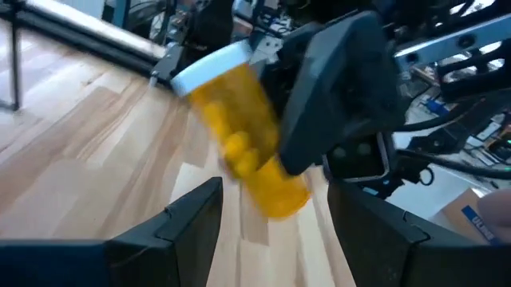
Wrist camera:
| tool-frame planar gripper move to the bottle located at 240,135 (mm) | left 16 and up 28 |
